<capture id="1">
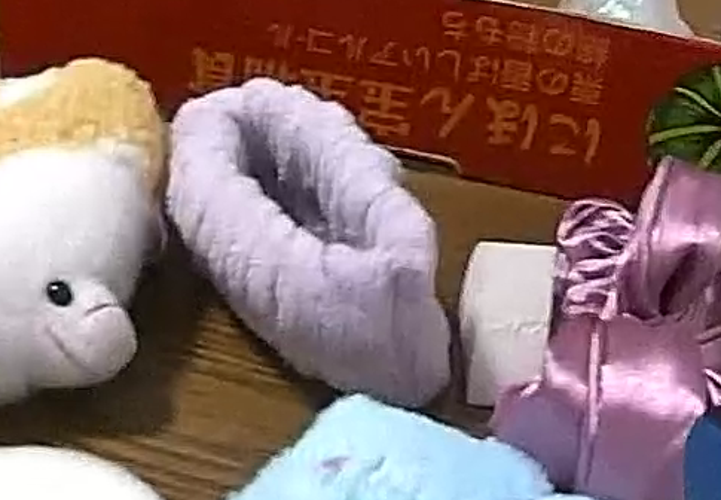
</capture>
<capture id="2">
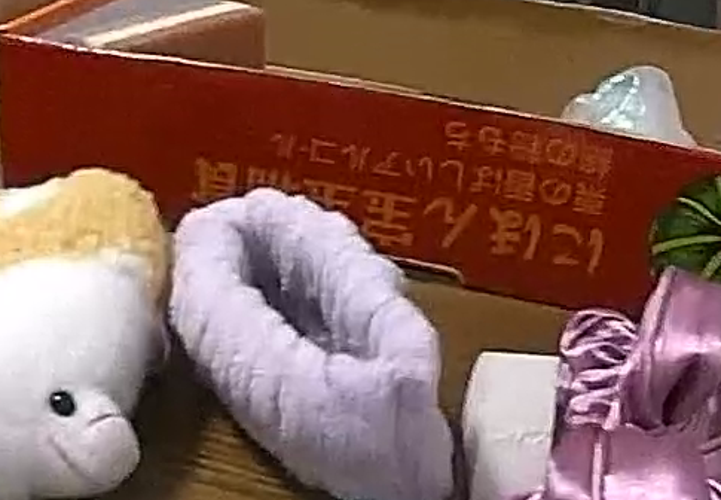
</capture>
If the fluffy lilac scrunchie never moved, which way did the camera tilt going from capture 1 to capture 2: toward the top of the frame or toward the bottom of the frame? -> toward the top of the frame
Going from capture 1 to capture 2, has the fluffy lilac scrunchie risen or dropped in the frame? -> dropped
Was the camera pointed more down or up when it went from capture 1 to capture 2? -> up
